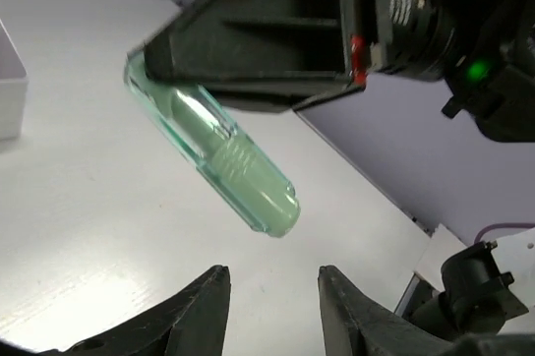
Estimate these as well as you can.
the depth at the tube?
Roughly 14.5 cm
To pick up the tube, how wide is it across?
Roughly 2.3 cm
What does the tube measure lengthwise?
Roughly 8.7 cm
